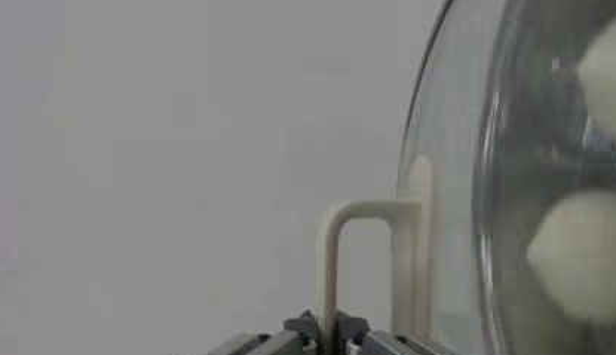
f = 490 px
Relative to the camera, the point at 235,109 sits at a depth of 20.7 in.
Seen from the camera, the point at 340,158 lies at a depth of 20.6 in.
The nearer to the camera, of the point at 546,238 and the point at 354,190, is the point at 546,238.
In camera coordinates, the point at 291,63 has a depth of 21.0 in.
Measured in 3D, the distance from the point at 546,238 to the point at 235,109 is 13.6 in.
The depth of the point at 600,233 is 9.8 in.
